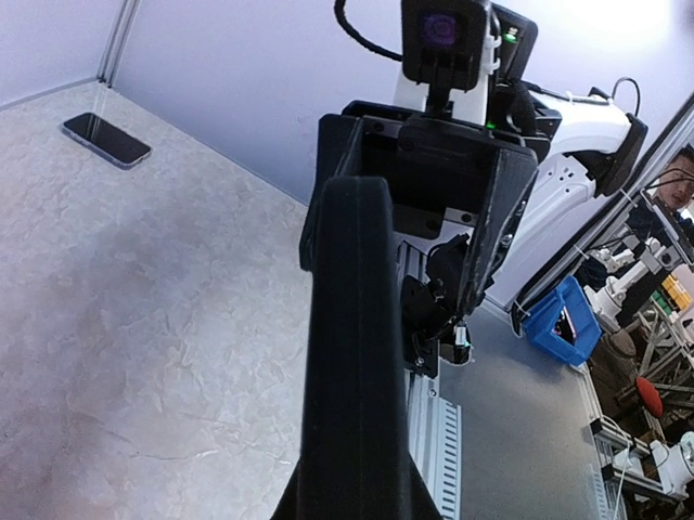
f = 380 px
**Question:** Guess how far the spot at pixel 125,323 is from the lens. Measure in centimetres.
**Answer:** 32.6 cm

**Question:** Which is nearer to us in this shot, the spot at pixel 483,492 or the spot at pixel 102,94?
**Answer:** the spot at pixel 483,492

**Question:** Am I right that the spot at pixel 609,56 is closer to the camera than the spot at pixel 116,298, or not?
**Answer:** no

